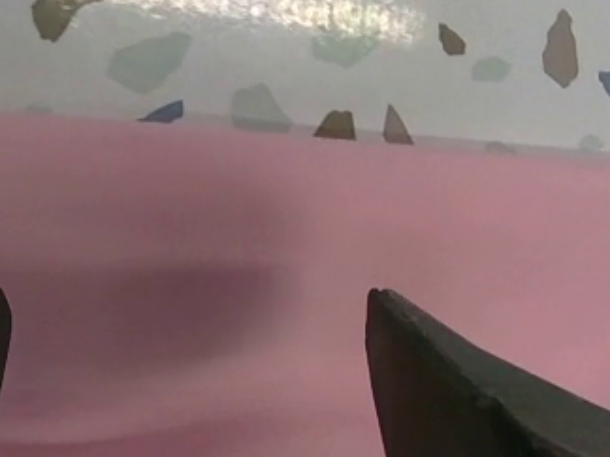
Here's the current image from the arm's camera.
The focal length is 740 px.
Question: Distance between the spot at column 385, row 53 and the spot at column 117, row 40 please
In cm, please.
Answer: 6.9 cm

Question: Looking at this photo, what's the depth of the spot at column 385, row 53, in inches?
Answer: 7.5 in

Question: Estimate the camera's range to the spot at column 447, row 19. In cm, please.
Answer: 19.5 cm

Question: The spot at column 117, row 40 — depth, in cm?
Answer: 16.4 cm

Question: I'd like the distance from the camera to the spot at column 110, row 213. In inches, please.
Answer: 6.8 in

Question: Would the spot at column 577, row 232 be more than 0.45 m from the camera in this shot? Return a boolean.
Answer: false

